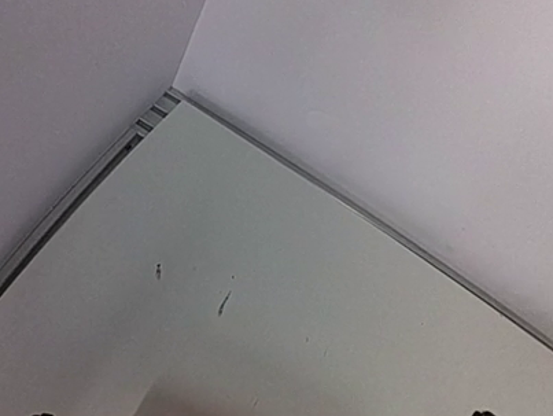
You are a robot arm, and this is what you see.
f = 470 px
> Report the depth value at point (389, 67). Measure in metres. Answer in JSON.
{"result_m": 0.427}
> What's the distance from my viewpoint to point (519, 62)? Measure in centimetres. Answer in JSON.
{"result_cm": 37.1}
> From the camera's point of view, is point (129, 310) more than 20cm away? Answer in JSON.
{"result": true}
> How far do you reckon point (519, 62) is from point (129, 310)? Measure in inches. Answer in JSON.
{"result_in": 15.7}
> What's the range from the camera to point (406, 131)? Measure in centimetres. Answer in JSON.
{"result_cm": 46.5}
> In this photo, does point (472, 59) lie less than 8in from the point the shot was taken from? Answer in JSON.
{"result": false}
